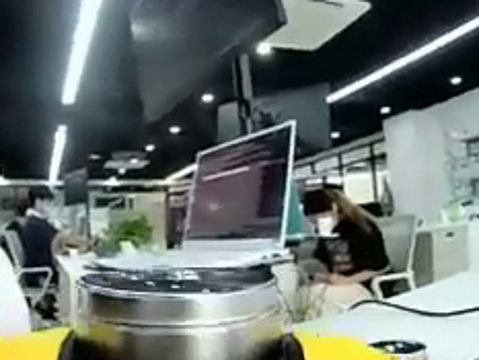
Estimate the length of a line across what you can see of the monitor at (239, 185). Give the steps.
Actual span ≈ 21.9 cm
Endpoints: (236, 240), (242, 137)
Apparent span = √((242 − 236)² + (240 − 137)²) = 103 px
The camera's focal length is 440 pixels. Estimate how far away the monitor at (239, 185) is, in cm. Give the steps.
Distance from the camera = focal length × actual span / apparent span = 440 × 21.9 / 103 = 93.6 cm
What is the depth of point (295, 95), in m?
2.12
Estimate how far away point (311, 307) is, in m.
1.95
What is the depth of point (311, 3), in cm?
305.0
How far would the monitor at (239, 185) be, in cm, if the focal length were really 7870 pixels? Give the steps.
Distance from the camera = focal length × actual span / apparent span = 7870 × 21.9 / 103 = 1673.3 cm
